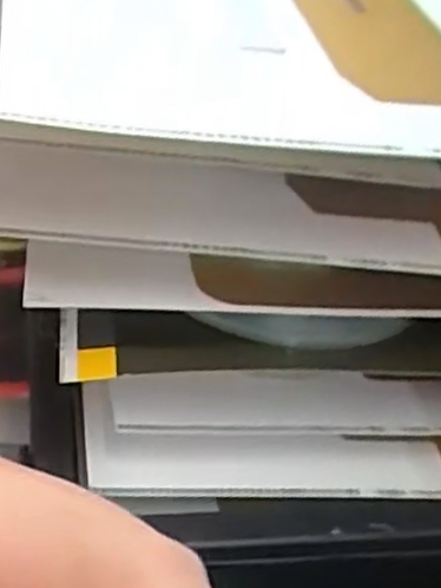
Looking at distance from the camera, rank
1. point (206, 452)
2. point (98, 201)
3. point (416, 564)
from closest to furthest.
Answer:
point (98, 201) → point (206, 452) → point (416, 564)

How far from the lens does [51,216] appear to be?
25.2 centimetres

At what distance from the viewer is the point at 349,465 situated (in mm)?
343

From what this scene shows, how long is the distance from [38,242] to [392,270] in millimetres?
107

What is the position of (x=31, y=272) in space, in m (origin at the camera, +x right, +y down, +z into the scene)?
(-0.058, -0.006, 0.264)

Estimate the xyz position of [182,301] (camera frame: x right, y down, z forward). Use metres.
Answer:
(-0.012, 0.003, 0.273)

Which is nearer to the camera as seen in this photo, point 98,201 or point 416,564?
point 98,201

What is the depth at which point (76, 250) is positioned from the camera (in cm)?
25.9

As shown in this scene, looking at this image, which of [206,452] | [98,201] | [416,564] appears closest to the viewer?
[98,201]

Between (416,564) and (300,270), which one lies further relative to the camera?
(416,564)

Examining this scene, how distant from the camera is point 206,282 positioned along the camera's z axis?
0.891 ft

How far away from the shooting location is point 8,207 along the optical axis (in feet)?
0.818

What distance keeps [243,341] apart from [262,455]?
0.055 metres

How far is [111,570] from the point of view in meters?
0.114

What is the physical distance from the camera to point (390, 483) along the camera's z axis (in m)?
0.339

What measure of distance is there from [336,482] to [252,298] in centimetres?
9.8

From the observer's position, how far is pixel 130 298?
0.270 metres

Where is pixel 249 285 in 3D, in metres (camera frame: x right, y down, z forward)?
(0.009, -0.002, 0.275)

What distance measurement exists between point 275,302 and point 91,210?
6.7cm

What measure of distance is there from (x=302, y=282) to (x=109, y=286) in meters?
0.060

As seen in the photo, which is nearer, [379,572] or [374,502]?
[374,502]

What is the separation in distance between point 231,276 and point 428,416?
119 millimetres

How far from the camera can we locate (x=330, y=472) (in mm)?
338
